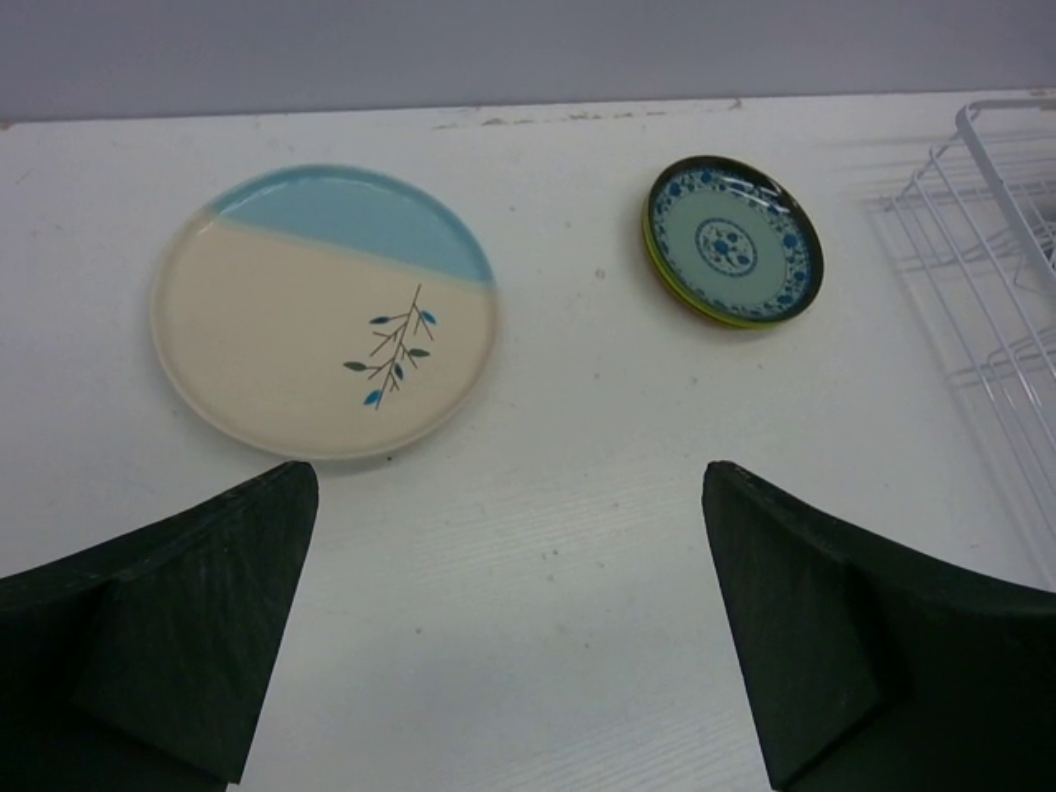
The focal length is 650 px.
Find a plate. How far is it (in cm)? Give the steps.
Position in the image: (324, 304)
Edge pixels: (164, 258), (483, 365)
Size in pixels = √((483 − 164)² + (365 − 258)²) = 336 px
Physical size ≈ 20.9 cm
Depth = focal length × physical size / size in pixels = 650 × 20.9 / 336 = 40.4 cm
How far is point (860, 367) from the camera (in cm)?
50.9
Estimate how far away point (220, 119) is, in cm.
44.8
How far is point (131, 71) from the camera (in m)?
0.404
